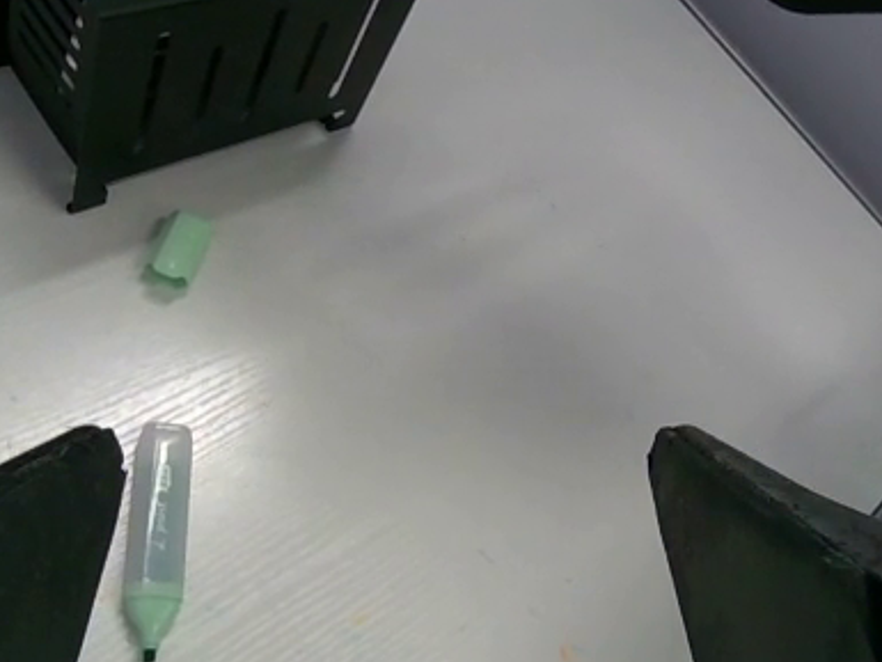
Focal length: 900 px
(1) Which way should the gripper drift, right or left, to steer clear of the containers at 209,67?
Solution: Right.
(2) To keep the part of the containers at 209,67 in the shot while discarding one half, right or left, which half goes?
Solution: Right.
